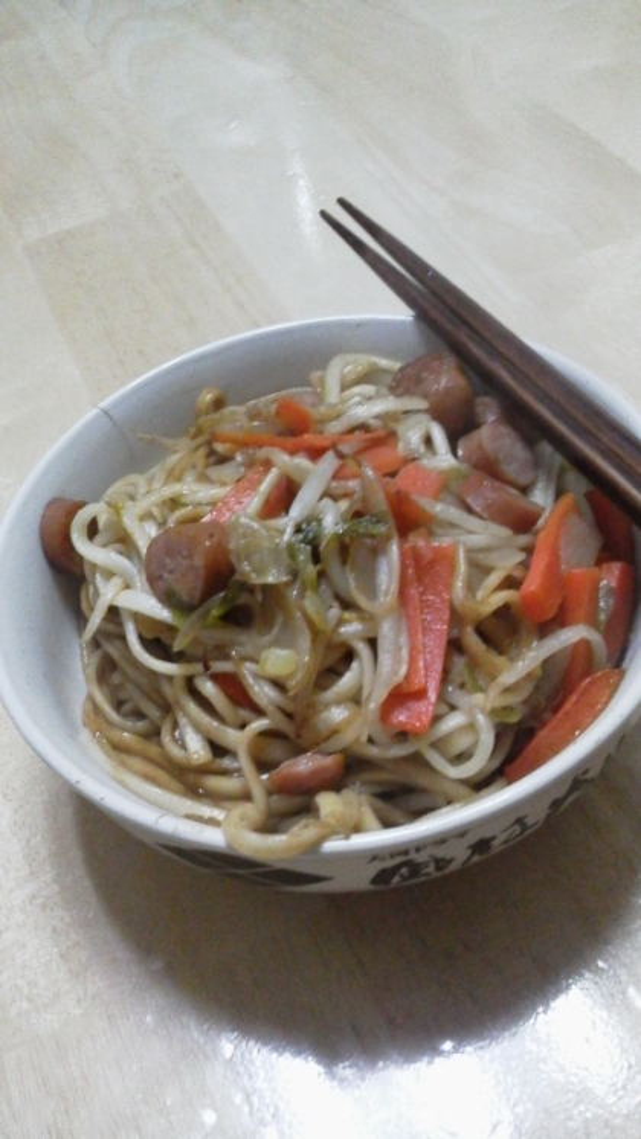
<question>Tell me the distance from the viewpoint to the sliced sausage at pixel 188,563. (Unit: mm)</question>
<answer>Approximately 333 millimeters.</answer>
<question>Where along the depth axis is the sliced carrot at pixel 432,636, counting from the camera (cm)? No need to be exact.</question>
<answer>Approximately 33 centimeters.</answer>
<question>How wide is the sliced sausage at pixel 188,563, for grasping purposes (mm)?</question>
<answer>Approximately 19 millimeters.</answer>
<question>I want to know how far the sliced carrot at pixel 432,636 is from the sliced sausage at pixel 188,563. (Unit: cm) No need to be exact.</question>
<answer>Approximately 6 centimeters.</answer>
